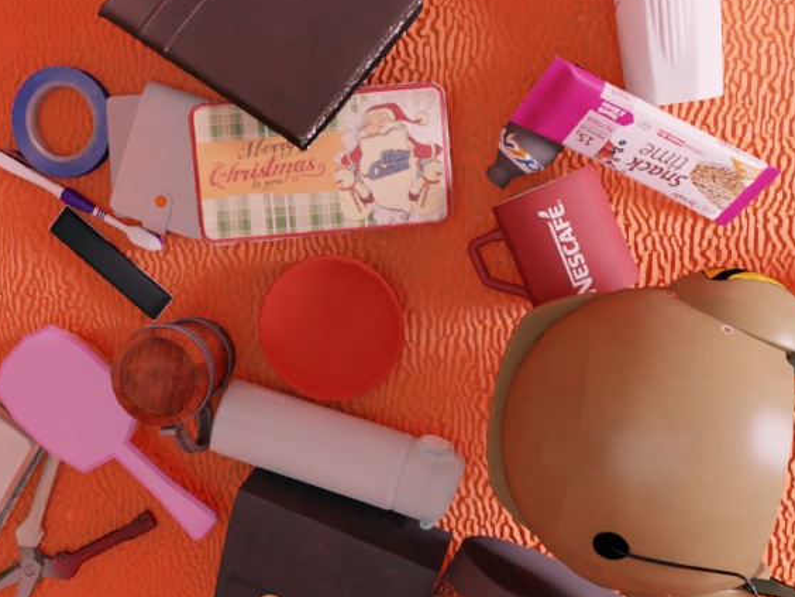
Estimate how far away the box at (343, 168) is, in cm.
103.5
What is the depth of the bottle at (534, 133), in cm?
101.6
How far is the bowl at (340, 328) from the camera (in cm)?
107.5
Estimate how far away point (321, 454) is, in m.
1.040
